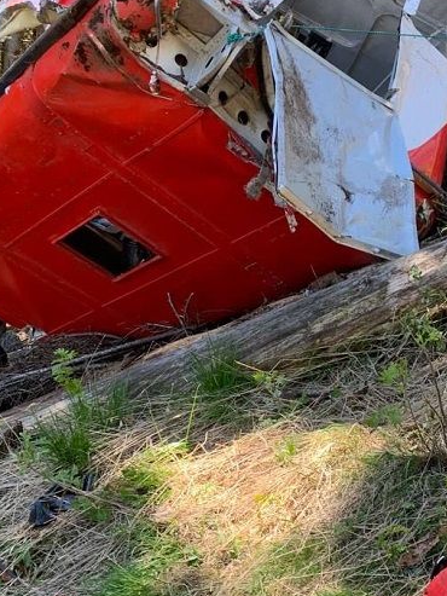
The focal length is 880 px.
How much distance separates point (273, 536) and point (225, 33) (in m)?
2.77

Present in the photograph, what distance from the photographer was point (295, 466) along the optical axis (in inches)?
150

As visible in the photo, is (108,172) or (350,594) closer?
(350,594)

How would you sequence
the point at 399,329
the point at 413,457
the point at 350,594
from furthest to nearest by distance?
the point at 399,329
the point at 413,457
the point at 350,594

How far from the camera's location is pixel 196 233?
5.41 m

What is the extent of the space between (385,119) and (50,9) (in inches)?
103

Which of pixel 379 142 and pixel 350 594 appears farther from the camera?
pixel 379 142

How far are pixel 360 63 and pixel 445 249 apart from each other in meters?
3.42

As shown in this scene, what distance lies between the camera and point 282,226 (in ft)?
17.7

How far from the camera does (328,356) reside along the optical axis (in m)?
4.61

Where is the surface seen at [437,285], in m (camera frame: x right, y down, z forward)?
(1.11, -0.06, 4.56)

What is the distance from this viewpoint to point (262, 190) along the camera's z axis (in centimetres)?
522

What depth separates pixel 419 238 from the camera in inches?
230

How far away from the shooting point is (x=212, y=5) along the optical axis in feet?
15.6

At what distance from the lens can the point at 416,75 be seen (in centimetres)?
602

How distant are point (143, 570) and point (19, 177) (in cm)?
265

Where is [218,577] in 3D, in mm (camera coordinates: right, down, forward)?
(-20, 1049, 3331)

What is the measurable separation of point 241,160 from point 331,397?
1.53 meters

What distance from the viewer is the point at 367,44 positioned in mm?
7577

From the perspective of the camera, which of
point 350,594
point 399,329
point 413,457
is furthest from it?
point 399,329

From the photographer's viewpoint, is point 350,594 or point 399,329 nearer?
point 350,594

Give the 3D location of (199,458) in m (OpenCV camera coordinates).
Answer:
(-0.11, 0.75, 4.13)

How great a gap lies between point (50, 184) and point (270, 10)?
1620mm
